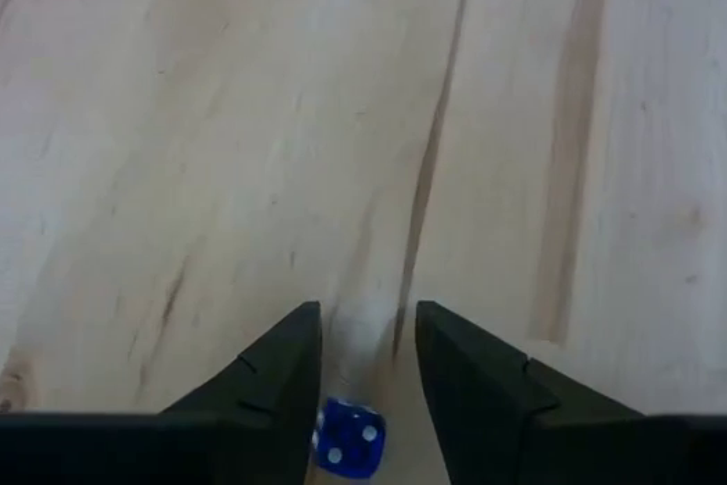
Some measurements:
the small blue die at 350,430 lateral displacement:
left by 0.6 centimetres
